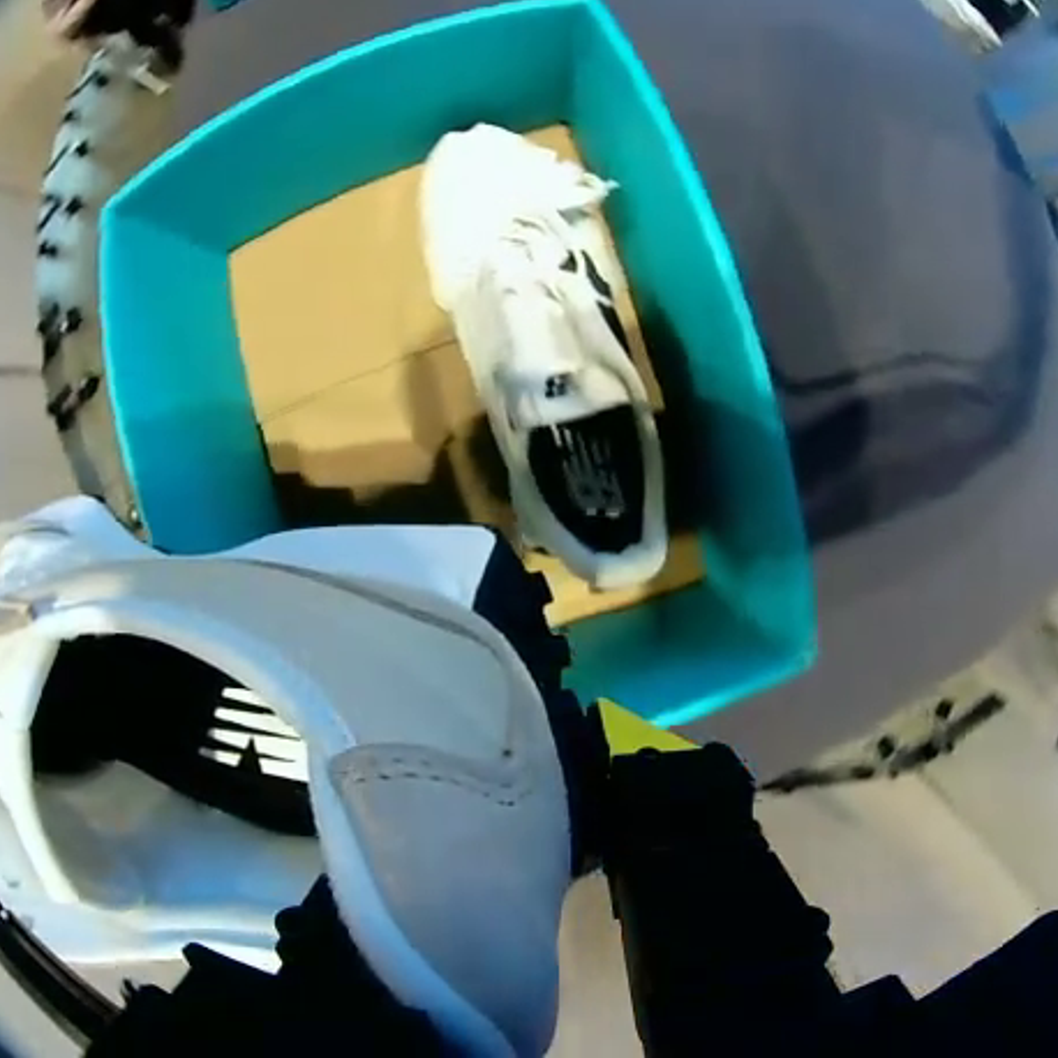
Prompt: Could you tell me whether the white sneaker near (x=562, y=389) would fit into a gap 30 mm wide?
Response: Nope

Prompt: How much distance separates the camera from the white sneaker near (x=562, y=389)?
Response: About 8.3 in

